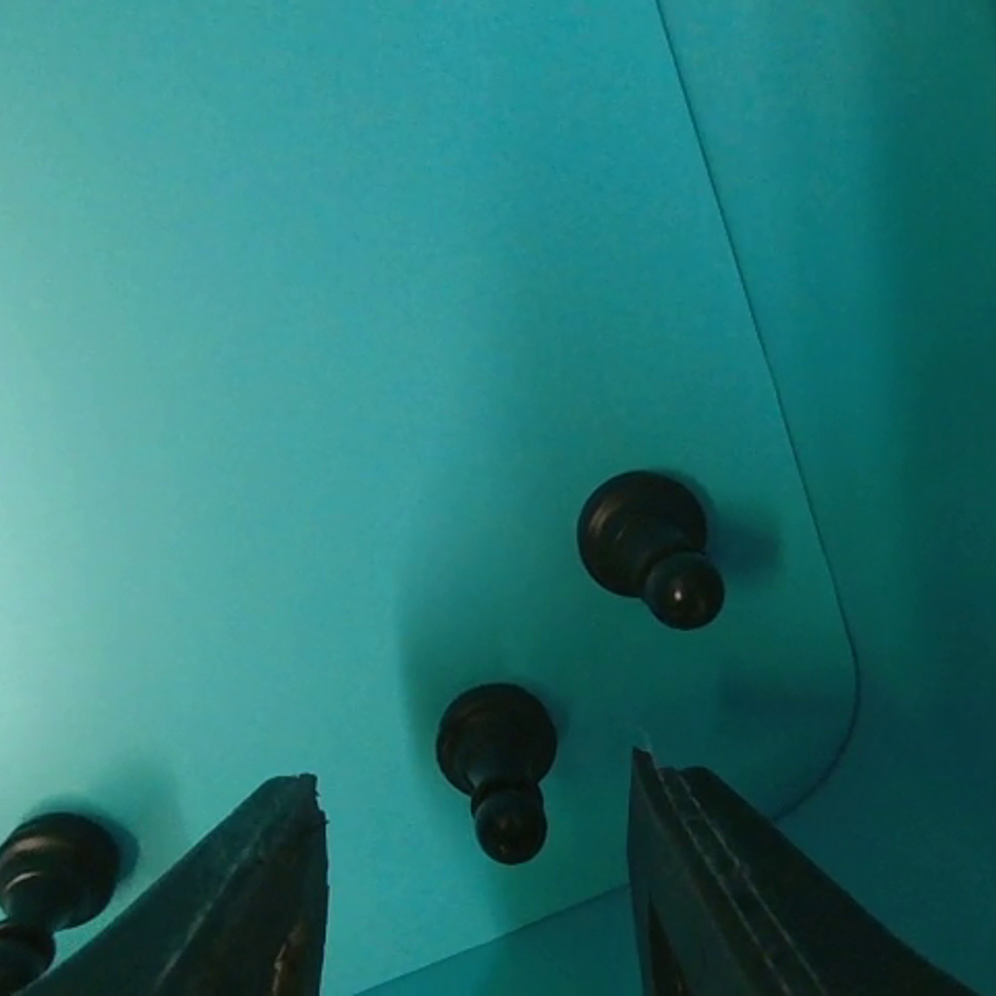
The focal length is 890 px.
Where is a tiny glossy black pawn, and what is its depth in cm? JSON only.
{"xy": [642, 517], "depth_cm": 10.8}
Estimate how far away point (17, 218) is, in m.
0.094
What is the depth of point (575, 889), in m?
0.130
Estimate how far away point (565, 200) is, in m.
0.099
